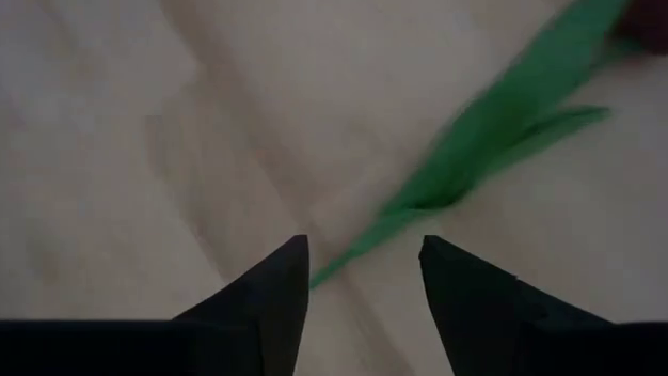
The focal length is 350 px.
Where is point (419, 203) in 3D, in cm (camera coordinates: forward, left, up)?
(13.2, -3.3, -0.6)

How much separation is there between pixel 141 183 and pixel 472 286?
15.2 cm

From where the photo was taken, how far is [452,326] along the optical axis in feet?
0.27

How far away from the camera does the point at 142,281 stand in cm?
16.6

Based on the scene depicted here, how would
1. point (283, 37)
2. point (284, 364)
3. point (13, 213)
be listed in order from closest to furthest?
point (284, 364) < point (283, 37) < point (13, 213)

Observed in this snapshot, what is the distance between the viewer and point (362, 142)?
0.14m

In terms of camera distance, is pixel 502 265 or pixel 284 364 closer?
pixel 284 364

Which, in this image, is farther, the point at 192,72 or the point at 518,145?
the point at 192,72

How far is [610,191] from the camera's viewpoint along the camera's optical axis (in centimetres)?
11.7

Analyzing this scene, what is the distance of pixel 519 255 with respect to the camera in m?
0.12

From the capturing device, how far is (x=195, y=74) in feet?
0.50

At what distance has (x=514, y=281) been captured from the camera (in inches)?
2.92

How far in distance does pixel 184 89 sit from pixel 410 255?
0.12m

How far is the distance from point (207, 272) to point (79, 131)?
96mm

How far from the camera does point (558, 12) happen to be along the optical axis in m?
0.12

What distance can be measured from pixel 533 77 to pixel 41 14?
0.23 m

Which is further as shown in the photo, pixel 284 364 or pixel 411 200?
pixel 411 200

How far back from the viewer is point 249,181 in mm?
149

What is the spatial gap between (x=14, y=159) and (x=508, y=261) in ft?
0.80

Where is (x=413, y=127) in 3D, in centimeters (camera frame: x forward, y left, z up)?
(13.2, -3.0, 2.3)

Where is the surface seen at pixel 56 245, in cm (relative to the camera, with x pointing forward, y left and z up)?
(17.8, 14.4, -3.0)

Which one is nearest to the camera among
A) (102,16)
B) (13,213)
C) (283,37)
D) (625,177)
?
(625,177)

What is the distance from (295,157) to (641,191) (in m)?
0.12
